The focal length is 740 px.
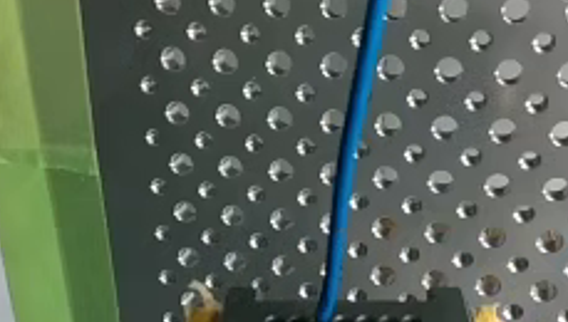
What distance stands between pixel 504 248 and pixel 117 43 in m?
0.161

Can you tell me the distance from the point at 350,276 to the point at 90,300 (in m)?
0.117

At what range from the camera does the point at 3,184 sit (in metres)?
0.317

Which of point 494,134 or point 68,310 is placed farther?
point 68,310

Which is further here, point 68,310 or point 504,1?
point 68,310

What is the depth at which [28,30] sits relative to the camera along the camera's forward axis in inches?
11.52

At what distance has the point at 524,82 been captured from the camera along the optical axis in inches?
9.81

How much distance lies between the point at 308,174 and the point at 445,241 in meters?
0.057

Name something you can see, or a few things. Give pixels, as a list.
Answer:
- cable (358, 122)

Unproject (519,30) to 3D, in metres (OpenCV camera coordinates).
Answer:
(0.077, -0.042, 0.245)

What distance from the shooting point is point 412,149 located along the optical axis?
0.889ft

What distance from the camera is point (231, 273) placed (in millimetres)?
301

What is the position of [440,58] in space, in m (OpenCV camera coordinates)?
(0.053, -0.035, 0.254)

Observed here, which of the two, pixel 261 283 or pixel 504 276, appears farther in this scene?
pixel 261 283

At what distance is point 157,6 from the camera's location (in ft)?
0.906

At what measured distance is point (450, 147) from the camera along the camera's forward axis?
0.860 feet

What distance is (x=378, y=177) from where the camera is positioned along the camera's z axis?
10.80 inches

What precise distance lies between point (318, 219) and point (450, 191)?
51 millimetres
